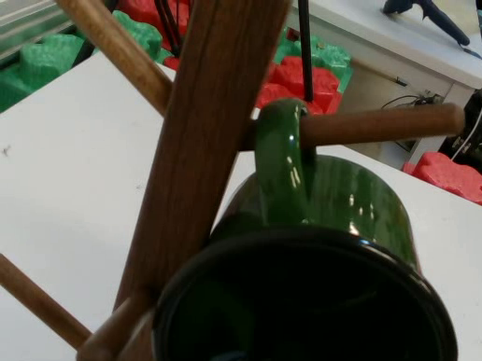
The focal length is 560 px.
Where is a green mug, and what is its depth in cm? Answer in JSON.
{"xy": [305, 282], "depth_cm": 20.4}
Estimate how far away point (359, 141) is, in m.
0.161
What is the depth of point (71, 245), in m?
0.484
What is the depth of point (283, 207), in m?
0.158
